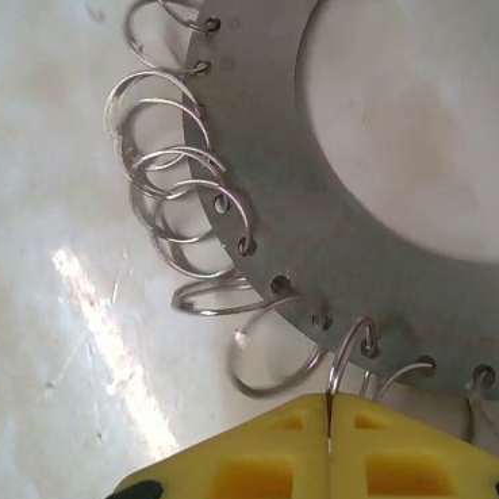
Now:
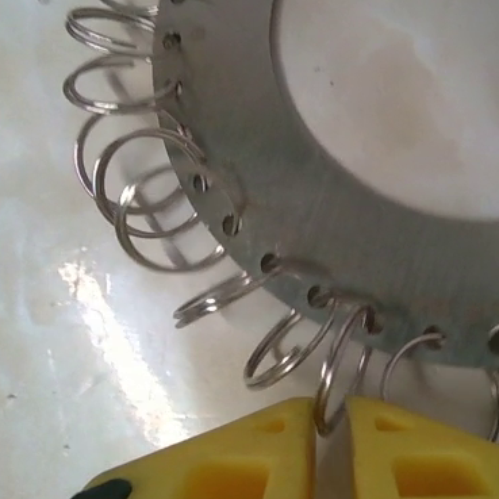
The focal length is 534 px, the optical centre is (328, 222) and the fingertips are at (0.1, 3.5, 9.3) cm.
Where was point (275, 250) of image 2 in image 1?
[285, 274]
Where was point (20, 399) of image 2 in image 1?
[58, 388]
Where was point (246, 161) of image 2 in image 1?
[265, 186]
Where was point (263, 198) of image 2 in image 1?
[278, 223]
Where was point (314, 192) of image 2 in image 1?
[327, 222]
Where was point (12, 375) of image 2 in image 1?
[51, 365]
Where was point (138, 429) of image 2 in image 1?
[166, 423]
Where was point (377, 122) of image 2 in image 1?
[394, 161]
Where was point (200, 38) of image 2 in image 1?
[230, 68]
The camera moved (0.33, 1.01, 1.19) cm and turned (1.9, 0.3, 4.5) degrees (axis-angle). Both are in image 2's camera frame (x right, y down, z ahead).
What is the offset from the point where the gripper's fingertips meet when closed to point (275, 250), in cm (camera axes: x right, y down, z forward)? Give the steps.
Match in image 1: (285, 274)
Lens distortion: small
With the camera's turn undone = (285, 274) rotated by (-1.9, -0.3, -4.5) degrees = (287, 295)
Disparity in y = 295 - 250 = 45 px
Pixels from centre = 295 - 222 = 73 px
Depth = (focal length * move down - pixels from centre * move ahead) / disparity = (534 * 1.01 - 73 * 1.19) / 45 = (539.34 - 86.87) / 45 = 452.47 / 45 = 10.1 cm
Right of the camera = (x - centre x) * depth / focal length = (275 - 328) * 10.1 / 534 = -1.0 cm
Down from the camera = (y - centre y) * depth / focal length = (250 - 222) * 10.1 / 534 = 0.5 cm
From the fingertips = (right, down, depth) - fingertips = (-1.0, 0.5, 10.1) - (0.1, 3.5, 9.3) = (-1.1, -3.0, 0.8) cm
Would the fingertips close on that exact spot? no
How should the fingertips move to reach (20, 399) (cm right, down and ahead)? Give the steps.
Match in image 1: (58, 388)
Lens distortion: small
With the camera's turn undone = (58, 388) rotated by (-1.9, -0.3, -4.5) degrees = (66, 429)
Disparity in x = 66 - 20 = 46 px
Pixels from centre = 66 - 328 = -262 px
Depth = (focal length * move right - pixels from centre * move ahead) / disparity = (534 * 0.33 - (-262) * 1.19) / 46 = (176.22 - (-311.78)) / 46 = 488 / 46 = 10.6 cm
Right of the camera = (x - centre x) * depth / focal length = (20 - 328) * 10.6 / 534 = -6.1 cm
Down from the camera = (y - centre y) * depth / focal length = (399 - 222) * 10.6 / 534 = 3.5 cm
From the fingertips = (right, down, depth) - fingertips = (-6.1, 3.5, 10.6) - (0.1, 3.5, 9.3) = (-6.2, 0.0, 1.3) cm
Would the fingertips close on that exact spot? no
